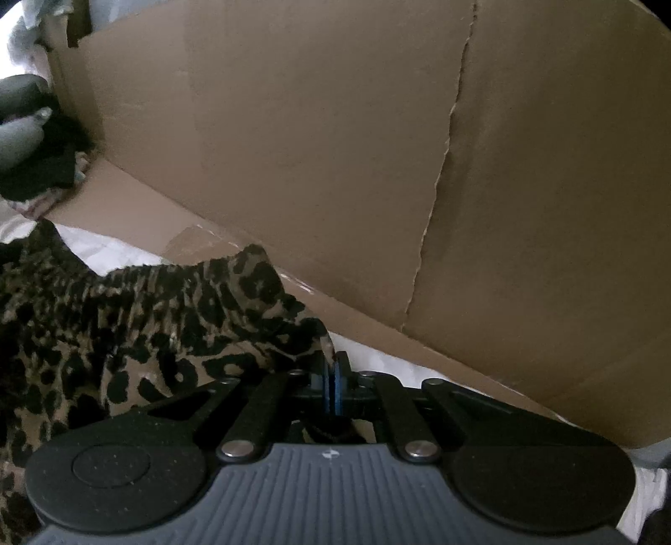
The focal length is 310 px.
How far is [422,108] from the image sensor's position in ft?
0.359

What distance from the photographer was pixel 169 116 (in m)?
0.226

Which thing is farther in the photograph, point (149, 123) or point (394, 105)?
point (149, 123)

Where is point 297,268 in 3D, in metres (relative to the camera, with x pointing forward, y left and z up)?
(0.242, 0.031, 0.012)

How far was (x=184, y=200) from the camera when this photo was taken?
301 mm

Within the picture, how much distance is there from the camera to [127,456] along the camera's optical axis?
0.047 meters

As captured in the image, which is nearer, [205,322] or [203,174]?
[205,322]

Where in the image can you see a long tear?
[438, 186]

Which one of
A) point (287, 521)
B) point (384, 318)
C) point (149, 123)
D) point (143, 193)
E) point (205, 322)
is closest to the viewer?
point (287, 521)

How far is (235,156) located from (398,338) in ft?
0.576

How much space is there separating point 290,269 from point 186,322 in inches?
3.87

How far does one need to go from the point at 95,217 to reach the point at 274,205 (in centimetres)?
27.5

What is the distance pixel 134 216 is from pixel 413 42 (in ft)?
1.103

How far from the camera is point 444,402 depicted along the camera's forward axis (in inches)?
2.82

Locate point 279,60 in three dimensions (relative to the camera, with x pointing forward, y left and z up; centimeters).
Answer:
(12.9, 2.9, 11.6)

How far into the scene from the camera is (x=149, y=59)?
0.190 metres

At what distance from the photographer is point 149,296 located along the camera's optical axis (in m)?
0.184

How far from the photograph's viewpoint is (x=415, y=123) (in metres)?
0.116
